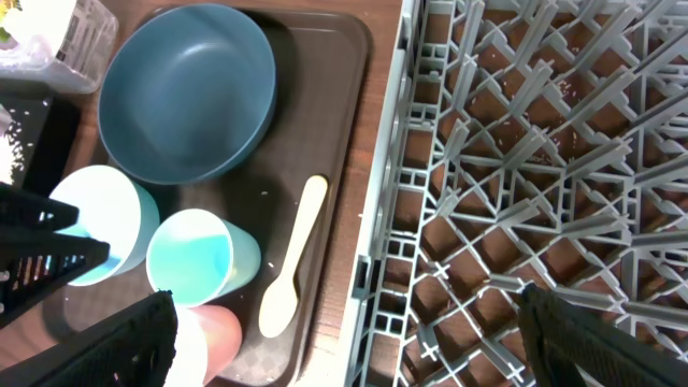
[request] You're looking through the wrist camera. How would you move to aim straight at the brown tray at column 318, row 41 (cm)?
[reply] 2.8 left, 6.2 up
[request] how far in front of the tool tip is the brown tray, along the approach
(Unit: cm) Number only.
[reply] 35.9
